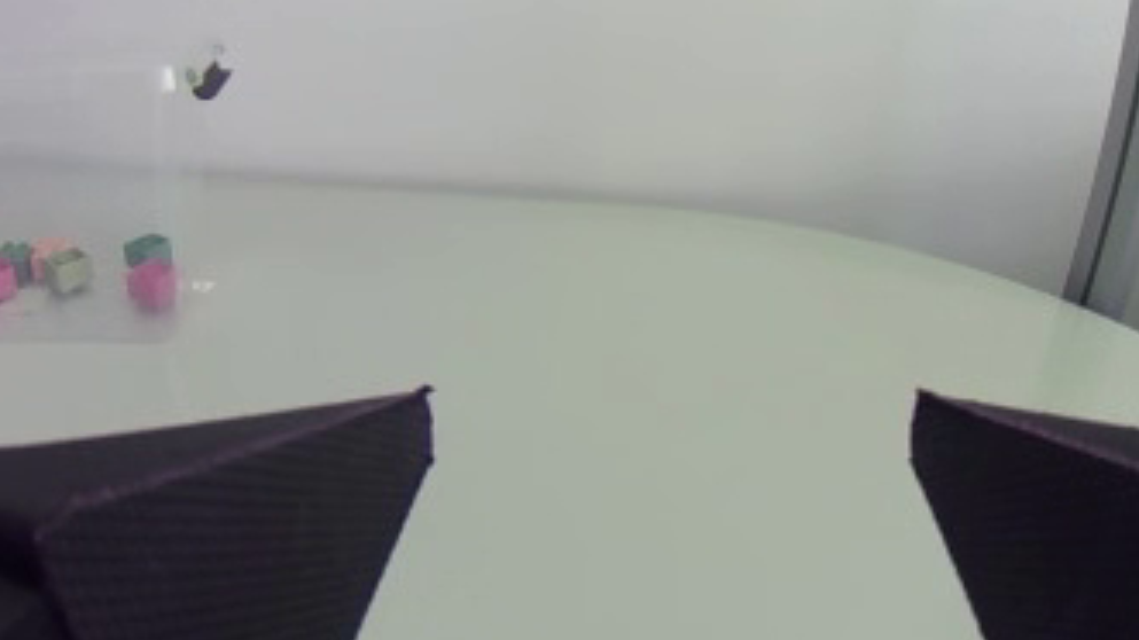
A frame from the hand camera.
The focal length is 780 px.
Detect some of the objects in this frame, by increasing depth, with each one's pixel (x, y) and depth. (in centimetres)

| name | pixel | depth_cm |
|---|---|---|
| green block | [67, 273] | 38.3 |
| pink block | [153, 287] | 41.7 |

